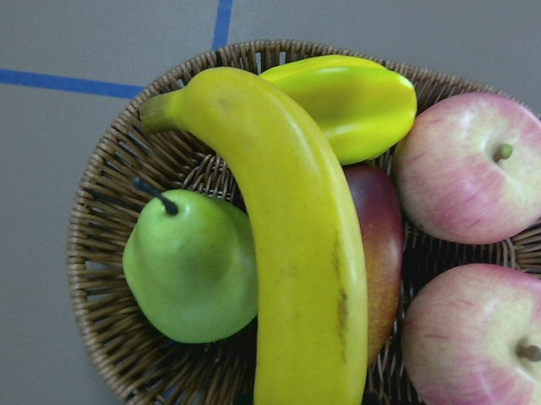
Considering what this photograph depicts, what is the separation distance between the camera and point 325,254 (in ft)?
0.388

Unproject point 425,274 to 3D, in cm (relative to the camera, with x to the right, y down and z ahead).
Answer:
(9.6, 4.6, 24.3)

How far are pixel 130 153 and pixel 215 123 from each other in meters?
0.107

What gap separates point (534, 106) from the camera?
0.971ft

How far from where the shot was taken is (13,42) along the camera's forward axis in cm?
26.0

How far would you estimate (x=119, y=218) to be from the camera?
0.217 metres

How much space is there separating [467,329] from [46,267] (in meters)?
0.226

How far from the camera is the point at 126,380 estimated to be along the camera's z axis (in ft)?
0.598

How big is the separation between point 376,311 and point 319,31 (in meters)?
0.209

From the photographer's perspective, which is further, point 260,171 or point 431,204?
point 431,204

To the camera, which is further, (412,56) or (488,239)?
(412,56)

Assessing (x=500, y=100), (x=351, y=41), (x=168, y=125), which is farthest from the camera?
(x=351, y=41)

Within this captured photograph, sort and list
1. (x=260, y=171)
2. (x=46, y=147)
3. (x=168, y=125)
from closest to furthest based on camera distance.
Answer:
(x=260, y=171), (x=168, y=125), (x=46, y=147)

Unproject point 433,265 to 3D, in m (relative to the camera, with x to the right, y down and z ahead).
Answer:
(0.102, 0.041, 0.245)

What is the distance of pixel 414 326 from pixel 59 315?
0.635 feet

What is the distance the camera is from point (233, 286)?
0.168m

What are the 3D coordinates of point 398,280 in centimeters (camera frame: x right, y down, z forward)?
(6.2, 3.9, 19.0)

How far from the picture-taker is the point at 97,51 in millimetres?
265

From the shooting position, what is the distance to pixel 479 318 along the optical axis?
6.74 inches

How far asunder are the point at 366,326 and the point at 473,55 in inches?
10.32

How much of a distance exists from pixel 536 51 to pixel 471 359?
268mm

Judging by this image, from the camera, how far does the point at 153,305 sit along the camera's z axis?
173 mm

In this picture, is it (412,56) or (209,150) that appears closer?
(209,150)
